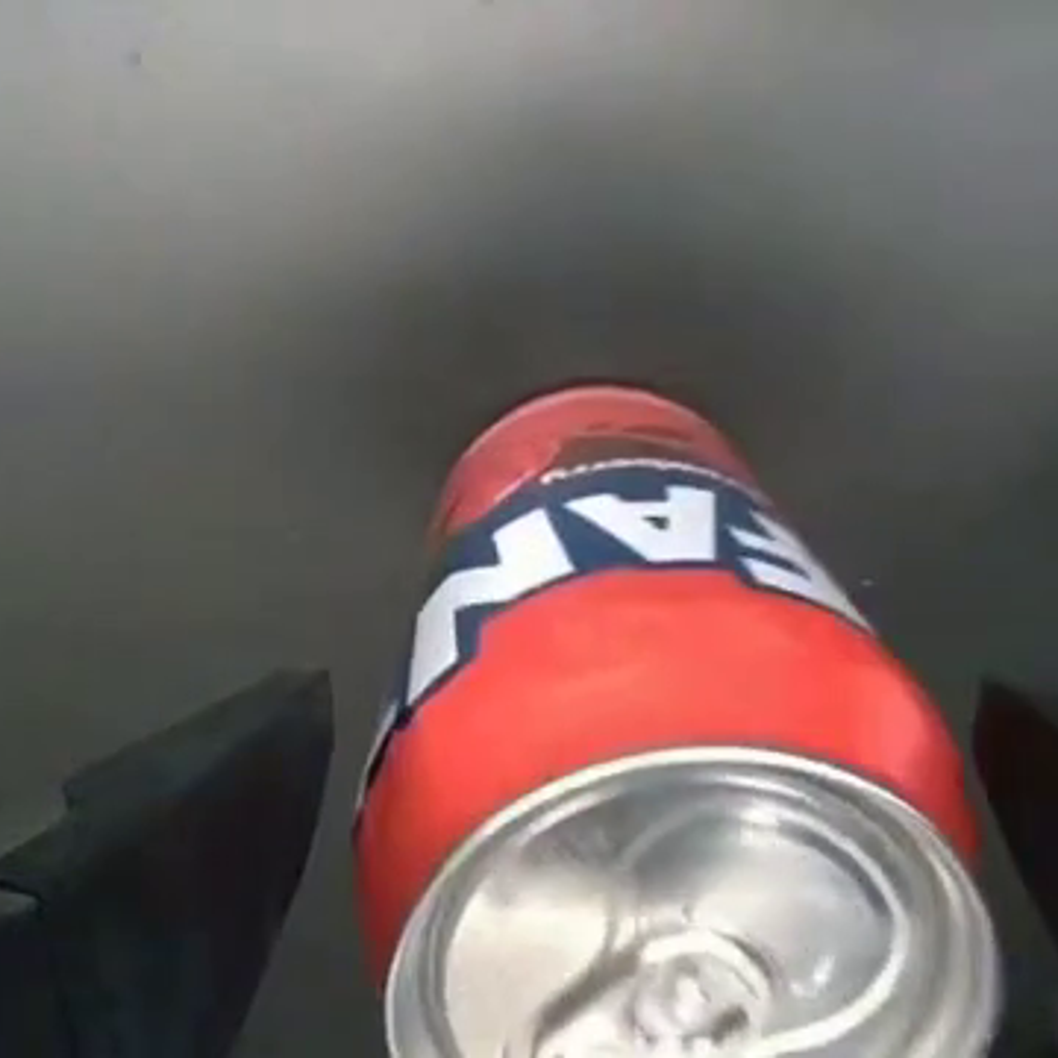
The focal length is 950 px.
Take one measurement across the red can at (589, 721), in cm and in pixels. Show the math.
Real size ≈ 5.8 cm
Edges: (380, 721), (941, 721)
Size in the image = 941 - 380 = 561 px
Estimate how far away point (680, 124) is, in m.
0.17
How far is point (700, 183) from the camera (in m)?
0.18
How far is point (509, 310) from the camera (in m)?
0.18
